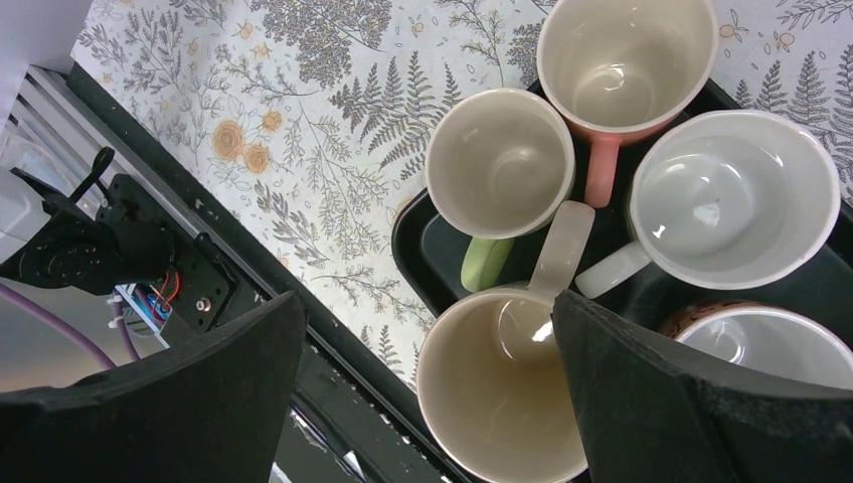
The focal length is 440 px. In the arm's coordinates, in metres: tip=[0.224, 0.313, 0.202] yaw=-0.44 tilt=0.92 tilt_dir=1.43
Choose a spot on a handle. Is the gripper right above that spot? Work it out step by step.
Handle: at (487, 254)
Where the gripper would land: (505, 273)
Offset right in the picture ≈ -0.006 m
Offset up in the picture ≈ 0.013 m
Picture right, in the arm's axes = (cos(yaw), sin(yaw)) = (cos(-0.44), sin(-0.44)) = (0.905, -0.426)
Picture up, in the arm's axes = (-sin(yaw), cos(yaw)) = (0.426, 0.905)
Move = offset right · picture right + offset up · picture up = -0.006 · (0.905, -0.426) + 0.013 · (0.426, 0.905) = (0.000, 0.014) m
Target = tip + move = (0.224, 0.313) + (0.000, 0.014) = (0.224, 0.327) m
Length of the move = √(0.000² + 0.014²) = 0.014 m
Lined up (within 0.02 m)? 0.014 < 0.02, so yes
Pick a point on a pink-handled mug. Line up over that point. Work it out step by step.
Pink-handled mug: at (626, 50)
Where the gripper would land: (505, 273)
Offset right in the picture ≈ 0.072 m
Offset up in the picture ≈ 0.143 m
Picture right, in the arm's axes = (cos(yaw), sin(yaw)) = (cos(-0.44), sin(-0.44)) = (0.905, -0.426)
Picture up, in the arm's axes = (-sin(yaw), cos(yaw)) = (0.426, 0.905)
Move = offset right · picture right + offset up · picture up = 0.072 · (0.905, -0.426) + 0.143 · (0.426, 0.905) = (0.126, 0.099) m
Target = tip + move = (0.224, 0.313) + (0.126, 0.099) = (0.350, 0.412) m
Length of the move = √(0.126² + 0.099²) = 0.160 m
Lined up to begin with (within 0.02 m)? 0.160 ≥ 0.02, so no
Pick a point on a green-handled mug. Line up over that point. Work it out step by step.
Green-handled mug: at (499, 171)
Where the gripper would land: (505, 273)
Offset right in the picture ≈ -0.015 m
Offset up in the picture ≈ 0.072 m
Picture right, in the arm's axes = (cos(yaw), sin(yaw)) = (cos(-0.44), sin(-0.44)) = (0.905, -0.426)
Picture up, in the arm's axes = (-sin(yaw), cos(yaw)) = (0.426, 0.905)
Move = offset right · picture right + offset up · picture up = -0.015 · (0.905, -0.426) + 0.072 · (0.426, 0.905) = (0.017, 0.072) m
Target = tip + move = (0.224, 0.313) + (0.017, 0.072) = (0.241, 0.385) m
Length of the move = √(0.017² + 0.072²) = 0.074 m
Lined up to begin with (within 0.02 m)? 0.074 ≥ 0.02, so no
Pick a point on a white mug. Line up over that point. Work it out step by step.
White mug: at (735, 200)
Where the gripper would land: (505, 273)
Offset right in the picture ≈ 0.138 m
Offset up in the picture ≈ 0.046 m
Picture right, in the arm's axes = (cos(yaw), sin(yaw)) = (cos(-0.44), sin(-0.44)) = (0.905, -0.426)
Picture up, in the arm's axes = (-sin(yaw), cos(yaw)) = (0.426, 0.905)
Move = offset right · picture right + offset up · picture up = 0.138 · (0.905, -0.426) + 0.046 · (0.426, 0.905) = (0.144, -0.017) m
Target = tip + move = (0.224, 0.313) + (0.144, -0.017) = (0.368, 0.296) m
Length of the move = √(0.144² + (-0.017)²) = 0.145 m
Lined up to begin with (within 0.02 m)? 0.145 ≥ 0.02, so no
